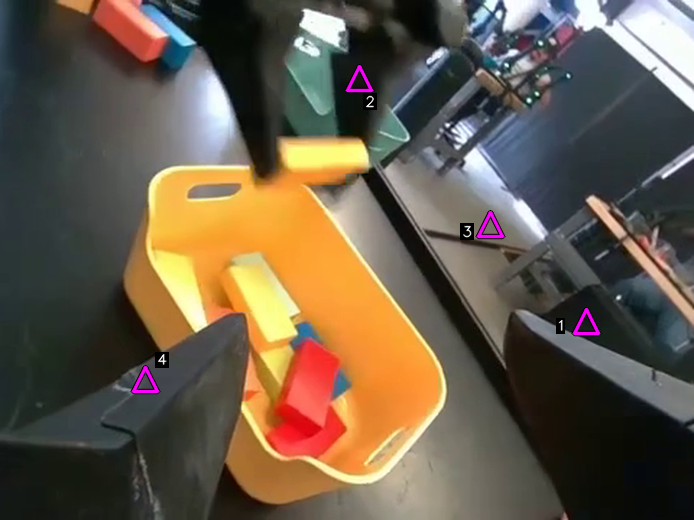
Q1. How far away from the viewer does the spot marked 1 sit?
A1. 2.55 m

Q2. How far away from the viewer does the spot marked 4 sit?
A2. 0.07 m

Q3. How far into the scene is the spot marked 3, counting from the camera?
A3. 3.83 m

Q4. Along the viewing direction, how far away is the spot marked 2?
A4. 0.26 m

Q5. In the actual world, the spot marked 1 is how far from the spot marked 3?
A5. 1.42 m

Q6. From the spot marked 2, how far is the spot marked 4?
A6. 0.22 m

